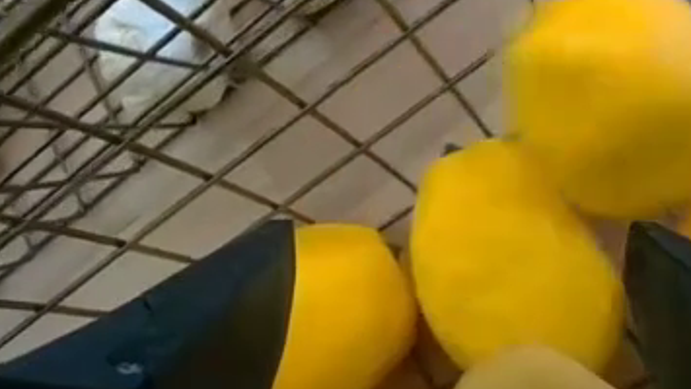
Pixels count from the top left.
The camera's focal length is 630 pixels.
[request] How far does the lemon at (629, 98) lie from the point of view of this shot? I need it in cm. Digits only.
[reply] 13.4
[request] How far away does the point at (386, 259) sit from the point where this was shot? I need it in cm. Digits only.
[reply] 17.7
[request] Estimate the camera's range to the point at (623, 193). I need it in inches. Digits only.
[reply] 5.8
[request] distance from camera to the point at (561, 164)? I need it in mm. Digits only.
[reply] 149
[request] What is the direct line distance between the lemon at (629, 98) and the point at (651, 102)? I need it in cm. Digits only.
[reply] 0.5
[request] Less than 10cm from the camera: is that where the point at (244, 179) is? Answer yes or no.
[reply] No.
